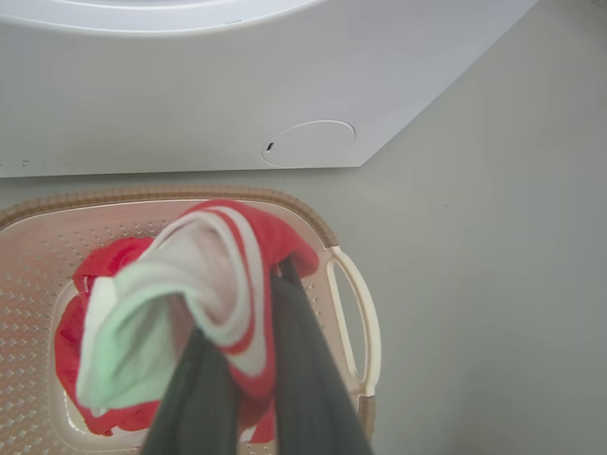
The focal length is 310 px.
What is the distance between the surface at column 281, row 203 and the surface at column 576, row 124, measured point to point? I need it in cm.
The direct distance between the surface at column 281, row 203 and the surface at column 576, row 124 works out to 80.0cm.
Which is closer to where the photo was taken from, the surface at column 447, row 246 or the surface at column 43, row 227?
Between the surface at column 447, row 246 and the surface at column 43, row 227, the one closer to the camera is the surface at column 43, row 227.
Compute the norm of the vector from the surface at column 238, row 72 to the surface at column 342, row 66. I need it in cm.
The vector from the surface at column 238, row 72 to the surface at column 342, row 66 has a length of 9.0cm.
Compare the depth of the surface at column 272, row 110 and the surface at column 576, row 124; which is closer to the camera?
Of the surface at column 272, row 110 and the surface at column 576, row 124, the shallower in depth is the surface at column 272, row 110.
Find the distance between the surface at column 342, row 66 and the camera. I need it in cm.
From the look of it, the surface at column 342, row 66 is 26.8cm from the camera.
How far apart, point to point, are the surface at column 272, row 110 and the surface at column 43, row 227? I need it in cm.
From the surface at column 272, row 110 to the surface at column 43, row 227 it is 23.2cm.
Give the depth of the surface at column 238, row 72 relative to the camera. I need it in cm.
The surface at column 238, row 72 sits 24.8cm from the camera.
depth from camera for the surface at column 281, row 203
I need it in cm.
In this image, the depth of the surface at column 281, row 203 is roughly 28.4cm.
